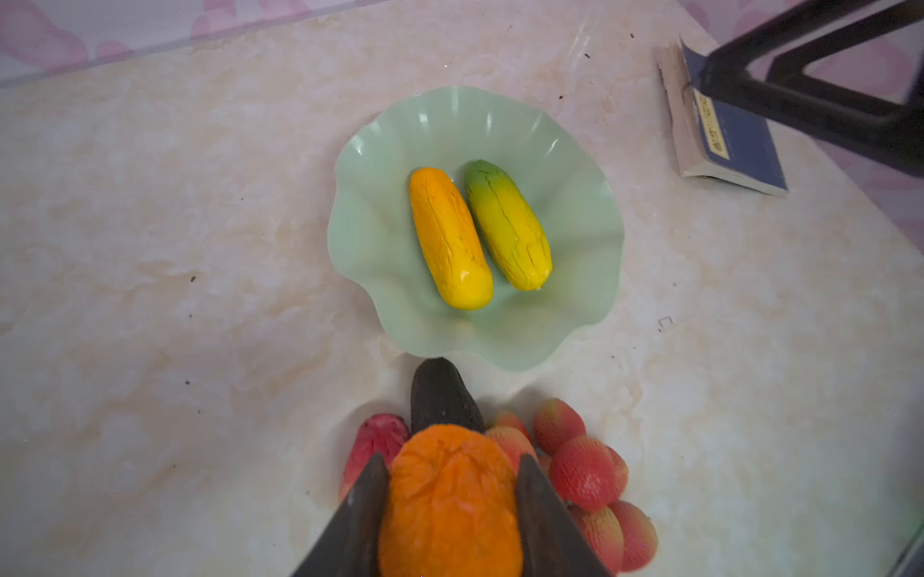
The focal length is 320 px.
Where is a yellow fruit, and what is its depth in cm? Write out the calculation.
Position in the image: (447, 235)
Endpoints: (424, 168), (473, 309)
Span in the image = sqrt((473 - 424)^2 + (309 - 168)^2) = 149 px
Actual span: about 11.8 cm
Depth = focal length * actual span / span in the image = 320 * 11.8 / 149 = 25.3 cm
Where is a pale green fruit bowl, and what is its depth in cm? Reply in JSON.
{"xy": [454, 125], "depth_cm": 28.9}
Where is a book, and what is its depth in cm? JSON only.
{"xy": [723, 141], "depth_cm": 36.4}
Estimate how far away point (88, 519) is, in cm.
20.3
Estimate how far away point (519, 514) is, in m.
0.081
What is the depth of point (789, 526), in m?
0.257
